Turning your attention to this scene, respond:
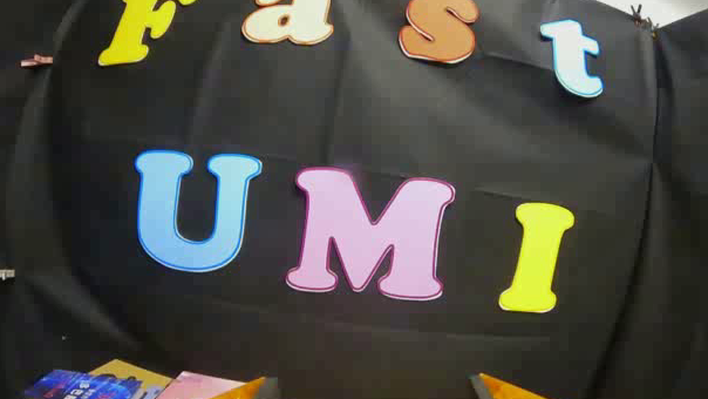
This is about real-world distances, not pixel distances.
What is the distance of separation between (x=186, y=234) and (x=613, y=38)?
1363 mm

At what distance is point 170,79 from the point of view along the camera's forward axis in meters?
0.921

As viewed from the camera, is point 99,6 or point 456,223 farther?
point 99,6

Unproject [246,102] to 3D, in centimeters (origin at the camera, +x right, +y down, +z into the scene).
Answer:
(-26.6, -27.5, 90.0)

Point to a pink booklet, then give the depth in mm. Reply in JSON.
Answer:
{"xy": [184, 394], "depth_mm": 605}

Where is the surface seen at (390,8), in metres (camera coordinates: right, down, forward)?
(0.088, -0.588, 0.912)

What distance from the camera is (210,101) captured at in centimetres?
90.5

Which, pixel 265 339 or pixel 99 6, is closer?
pixel 265 339

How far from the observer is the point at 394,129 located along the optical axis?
878mm

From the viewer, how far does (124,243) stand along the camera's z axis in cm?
87.4

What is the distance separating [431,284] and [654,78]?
0.986 metres

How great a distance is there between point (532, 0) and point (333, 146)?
0.783 metres

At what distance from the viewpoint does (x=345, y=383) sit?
0.821 metres

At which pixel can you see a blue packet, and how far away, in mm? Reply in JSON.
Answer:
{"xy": [84, 394], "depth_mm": 538}

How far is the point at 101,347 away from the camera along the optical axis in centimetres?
85.5

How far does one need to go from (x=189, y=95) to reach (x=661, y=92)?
1334mm

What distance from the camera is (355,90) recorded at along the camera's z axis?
0.889 meters

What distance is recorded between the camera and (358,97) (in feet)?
2.910
